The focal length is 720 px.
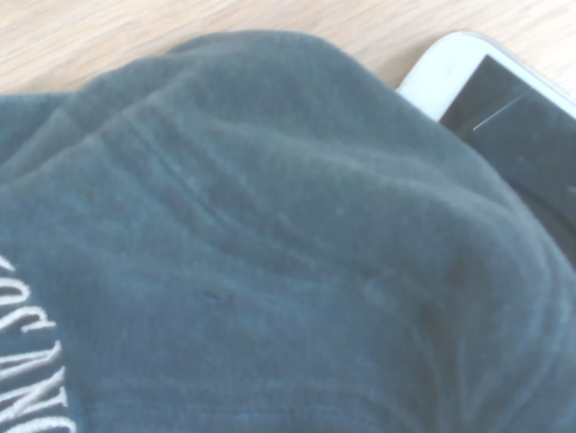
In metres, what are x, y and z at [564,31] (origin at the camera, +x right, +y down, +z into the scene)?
(0.079, -0.053, 0.207)

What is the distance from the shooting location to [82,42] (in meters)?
0.209

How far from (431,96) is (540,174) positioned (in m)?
0.038

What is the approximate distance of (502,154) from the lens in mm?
202

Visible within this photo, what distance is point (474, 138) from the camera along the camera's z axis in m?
0.202

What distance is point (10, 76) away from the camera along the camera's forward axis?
0.692 ft

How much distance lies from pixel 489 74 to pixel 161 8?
0.095 metres

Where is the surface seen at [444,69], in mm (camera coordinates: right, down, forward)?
(44, -41, 202)

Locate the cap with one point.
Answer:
(258,284)

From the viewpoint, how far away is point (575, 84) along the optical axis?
0.683 feet

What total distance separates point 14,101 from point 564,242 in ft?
0.525

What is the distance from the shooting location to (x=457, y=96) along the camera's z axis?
0.663ft

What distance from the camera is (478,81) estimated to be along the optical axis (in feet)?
0.663

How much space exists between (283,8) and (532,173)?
85 mm

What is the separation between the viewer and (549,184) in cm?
20.3
